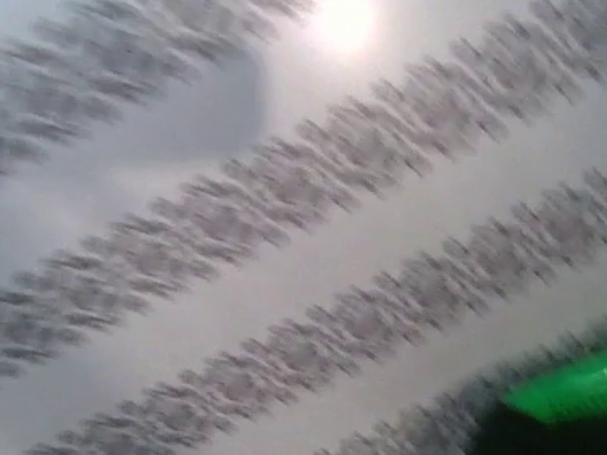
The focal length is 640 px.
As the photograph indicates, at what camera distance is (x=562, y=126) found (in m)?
0.475

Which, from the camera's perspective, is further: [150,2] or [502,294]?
[502,294]

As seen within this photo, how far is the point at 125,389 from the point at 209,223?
0.161 m

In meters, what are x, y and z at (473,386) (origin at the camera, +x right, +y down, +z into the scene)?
(0.150, 0.139, 0.544)

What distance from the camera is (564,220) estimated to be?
0.499 metres

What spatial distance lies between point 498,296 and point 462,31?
0.687ft

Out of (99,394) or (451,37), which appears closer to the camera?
(451,37)

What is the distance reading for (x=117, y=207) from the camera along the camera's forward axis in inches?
18.60

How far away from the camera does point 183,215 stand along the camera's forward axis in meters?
0.479

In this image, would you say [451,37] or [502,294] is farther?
[502,294]

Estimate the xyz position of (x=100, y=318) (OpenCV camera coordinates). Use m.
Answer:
(-0.159, 0.072, 0.498)

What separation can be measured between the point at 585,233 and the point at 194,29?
33.4cm

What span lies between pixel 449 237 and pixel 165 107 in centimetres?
23.4

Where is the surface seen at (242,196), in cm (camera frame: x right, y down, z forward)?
(-4.5, -2.3, 47.8)

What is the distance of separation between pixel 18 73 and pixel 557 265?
42.6 centimetres

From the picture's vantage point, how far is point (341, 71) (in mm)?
454

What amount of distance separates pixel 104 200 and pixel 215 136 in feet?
0.311

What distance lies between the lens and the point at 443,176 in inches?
19.00

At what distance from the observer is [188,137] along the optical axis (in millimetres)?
461

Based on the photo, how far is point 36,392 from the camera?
514 mm

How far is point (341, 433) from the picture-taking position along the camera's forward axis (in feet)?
1.799
